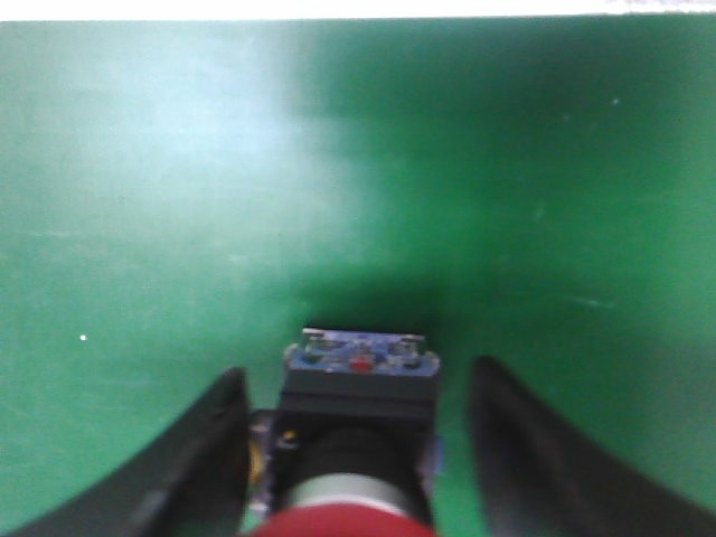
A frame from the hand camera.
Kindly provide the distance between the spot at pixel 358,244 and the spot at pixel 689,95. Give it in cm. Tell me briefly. roughly 8.1 centimetres
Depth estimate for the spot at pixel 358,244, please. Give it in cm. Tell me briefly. 13.4 centimetres from the camera.
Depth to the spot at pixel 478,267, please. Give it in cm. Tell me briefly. Roughly 13.4 centimetres.
